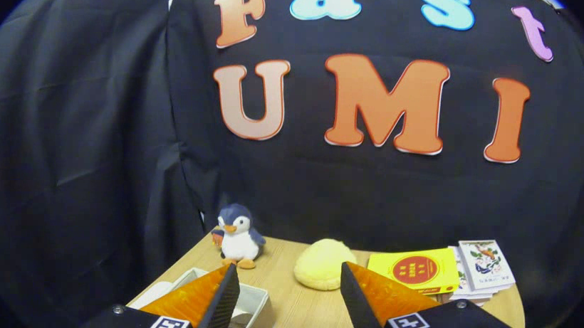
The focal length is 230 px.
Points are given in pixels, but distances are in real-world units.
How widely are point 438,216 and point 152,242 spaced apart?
3.872ft

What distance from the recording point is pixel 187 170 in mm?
1017

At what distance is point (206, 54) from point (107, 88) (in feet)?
1.520

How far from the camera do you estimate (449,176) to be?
59.8 centimetres

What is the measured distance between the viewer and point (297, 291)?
55.0 centimetres

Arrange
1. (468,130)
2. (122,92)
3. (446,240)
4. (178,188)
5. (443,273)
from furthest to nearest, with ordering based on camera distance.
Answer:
(178,188)
(122,92)
(446,240)
(468,130)
(443,273)

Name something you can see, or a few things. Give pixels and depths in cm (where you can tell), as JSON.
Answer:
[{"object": "pale storage box", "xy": [248, 319]}, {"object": "plush penguin", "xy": [238, 235], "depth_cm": 63.7}, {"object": "yellow booklet", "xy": [414, 270], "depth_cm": 50.9}]

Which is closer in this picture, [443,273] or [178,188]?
[443,273]

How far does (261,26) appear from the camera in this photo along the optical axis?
0.706m

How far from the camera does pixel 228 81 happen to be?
82.2 centimetres

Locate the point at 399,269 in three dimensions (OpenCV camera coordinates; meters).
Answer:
(0.298, 0.331, 0.537)

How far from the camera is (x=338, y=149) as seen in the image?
0.724 meters

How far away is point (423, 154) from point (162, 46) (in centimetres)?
124.6

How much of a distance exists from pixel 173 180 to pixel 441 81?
1133 millimetres

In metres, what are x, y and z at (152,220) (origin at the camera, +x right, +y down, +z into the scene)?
(-0.640, 0.293, 0.905)

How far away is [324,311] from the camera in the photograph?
1.554ft

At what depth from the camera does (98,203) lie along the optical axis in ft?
2.242

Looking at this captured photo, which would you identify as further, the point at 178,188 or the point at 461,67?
the point at 178,188
